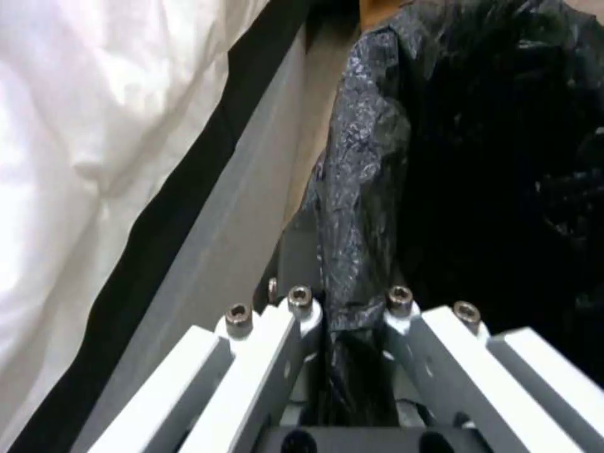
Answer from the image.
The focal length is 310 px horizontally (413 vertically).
Estimate depth: the crinkled black bag near (358, 207). Give it in centimeters.
10 centimetres
Identify whichever of the spot at (295, 240) and the spot at (55, 82) lies farther from the camera.
the spot at (55, 82)
Give me the depth of the spot at (453, 399). Give it in centimeters.
7 centimetres
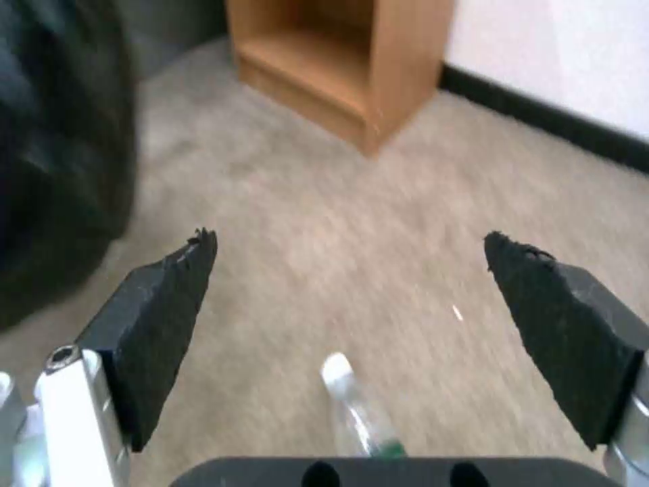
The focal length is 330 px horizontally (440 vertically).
Estimate depth: the spot at (603, 318). Give it in centimeters.
8 centimetres
Identify whichever of the spot at (41, 53) and the spot at (226, 160) lies farther from the camera.
the spot at (226, 160)
Give me the depth of the spot at (435, 349). Give it in centimeters.
41 centimetres
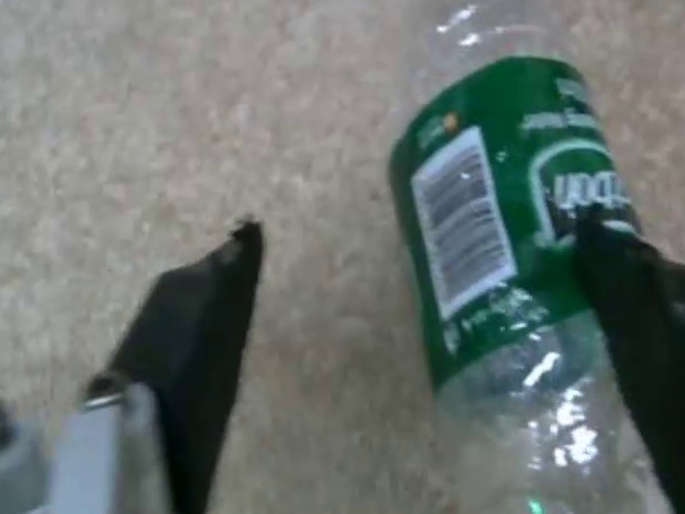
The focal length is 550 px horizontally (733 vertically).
Estimate depth: the bottle near (506, 230). Give it in centimeters.
11 centimetres
Identify whichever of the spot at (463, 5) and the spot at (608, 210) lies farther from the camera.
the spot at (463, 5)
Give me the depth of the spot at (180, 442). Give it in centimeters.
9 centimetres
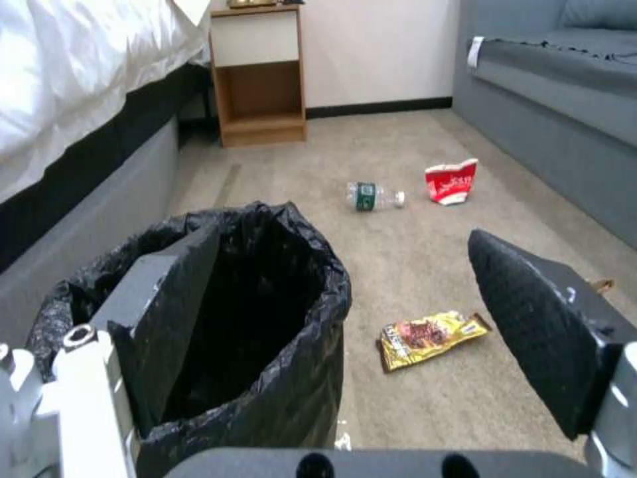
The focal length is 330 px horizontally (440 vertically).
Estimate depth: the spot at (343, 55). Give it in centimeters.
171 centimetres
Identify whichever of the spot at (626, 170) and the trash bin near (266, 344) lies farther from the camera.
the spot at (626, 170)
Give me the depth of the gold wrapper near (432, 334). Give it in centimeters.
61 centimetres
